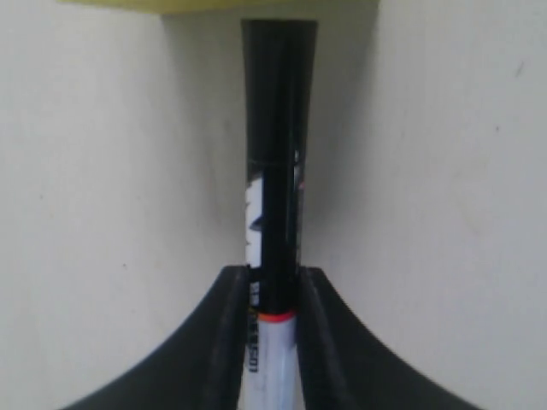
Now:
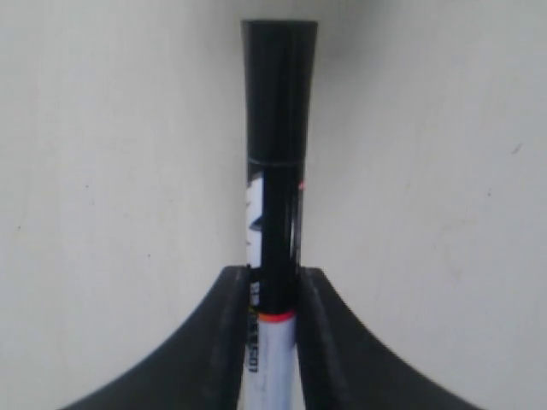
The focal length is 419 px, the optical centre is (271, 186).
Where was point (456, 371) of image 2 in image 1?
[499, 335]
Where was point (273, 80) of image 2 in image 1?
moved
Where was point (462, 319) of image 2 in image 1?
[495, 271]
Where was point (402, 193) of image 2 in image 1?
[400, 130]
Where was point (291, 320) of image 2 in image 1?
moved
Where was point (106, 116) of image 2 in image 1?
[49, 93]
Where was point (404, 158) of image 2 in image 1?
[396, 88]
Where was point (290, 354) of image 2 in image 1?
moved
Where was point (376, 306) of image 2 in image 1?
[393, 271]
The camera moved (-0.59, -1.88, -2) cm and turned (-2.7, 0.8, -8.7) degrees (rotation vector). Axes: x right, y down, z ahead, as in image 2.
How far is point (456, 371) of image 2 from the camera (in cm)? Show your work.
In image 1: (499, 335)
Lens distortion: small
With the camera's turn undone = (499, 335) rotated by (2.7, -0.8, 8.7) degrees = (465, 344)
Parallax in y = 344 - 371 = -27 px
Pixels from centre = 344 - 186 = 158 px
Depth = (focal length * move down - pixels from centre * move ahead) / parallax = (419 * (-1.88) - 158 * (-2)) / (-27) = (-787.72 - (-316)) / (-27) = -471.72 / (-27) = 17.5 cm
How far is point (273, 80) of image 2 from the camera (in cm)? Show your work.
In image 1: it moved, so can't triangulate
Estimated depth ~ 8.9 cm
